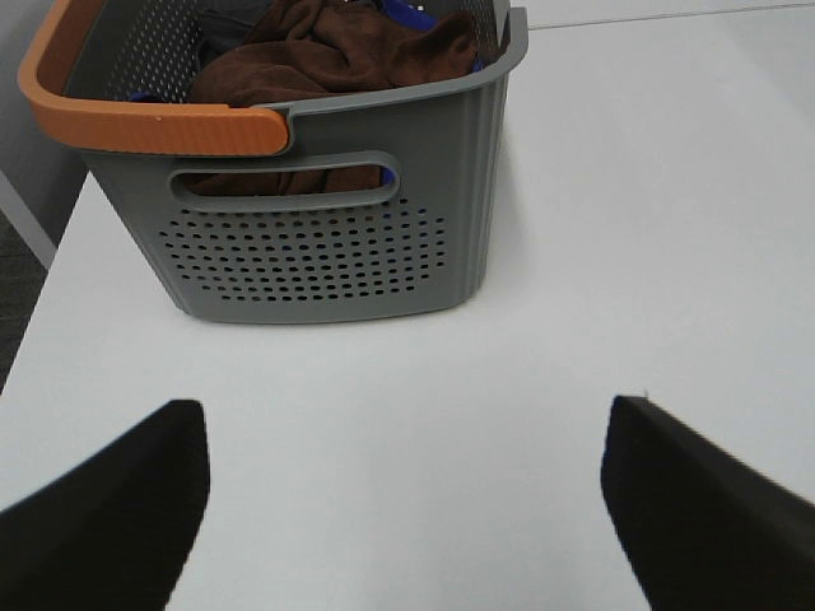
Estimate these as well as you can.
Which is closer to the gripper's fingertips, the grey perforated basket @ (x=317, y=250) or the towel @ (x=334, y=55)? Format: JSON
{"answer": "grey perforated basket"}
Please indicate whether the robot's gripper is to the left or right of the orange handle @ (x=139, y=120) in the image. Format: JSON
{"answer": "right"}
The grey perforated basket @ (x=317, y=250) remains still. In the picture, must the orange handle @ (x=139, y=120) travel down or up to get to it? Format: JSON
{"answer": "down"}
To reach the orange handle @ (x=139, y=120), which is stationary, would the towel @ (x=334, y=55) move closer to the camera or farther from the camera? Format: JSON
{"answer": "closer"}
